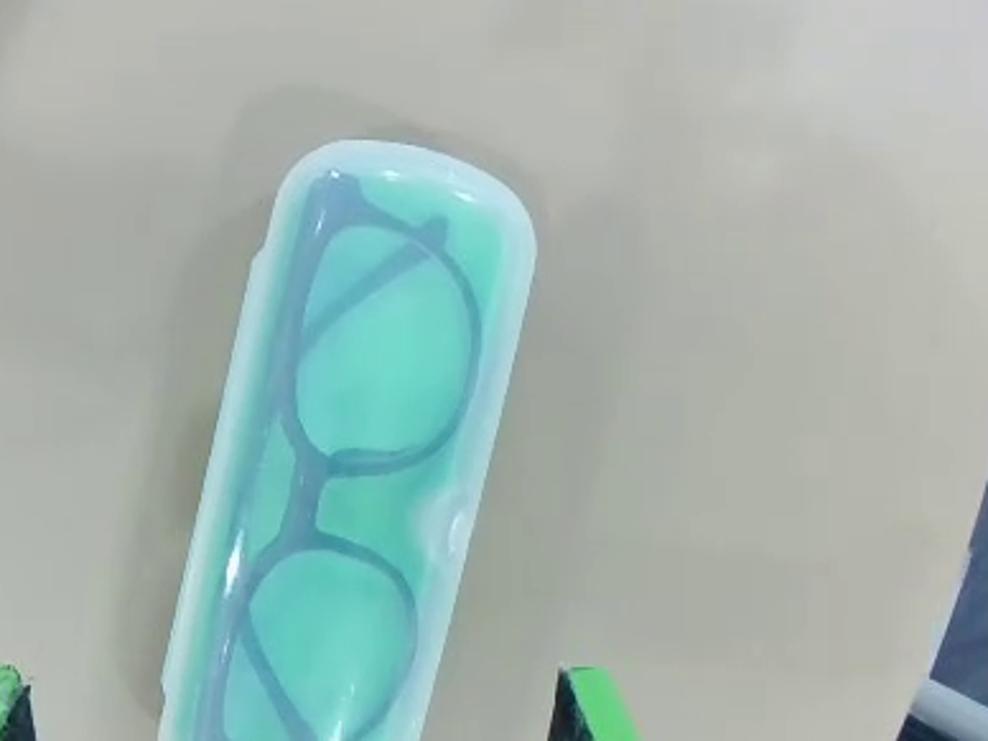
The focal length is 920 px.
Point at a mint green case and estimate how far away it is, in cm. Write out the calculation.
Location: (347, 490)
Endpoints: (207, 466), (473, 527)
Apparent span = sqrt((473 - 207)^2 + (527 - 466)^2) = 273 px
True span: about 6.5 cm
Depth = focal length * true span / apparent span = 920 * 6.5 / 273 = 21.9 cm
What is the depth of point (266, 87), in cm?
21.3
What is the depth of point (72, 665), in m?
0.22
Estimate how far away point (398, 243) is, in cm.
20.0
